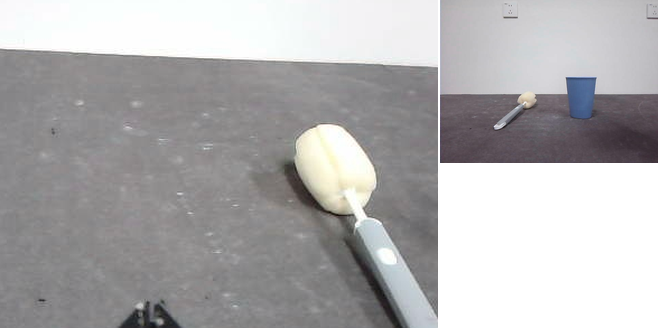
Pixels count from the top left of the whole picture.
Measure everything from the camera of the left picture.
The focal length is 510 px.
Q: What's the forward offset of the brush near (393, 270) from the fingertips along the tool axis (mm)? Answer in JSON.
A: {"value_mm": 181}
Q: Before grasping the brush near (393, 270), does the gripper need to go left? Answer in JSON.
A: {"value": false}
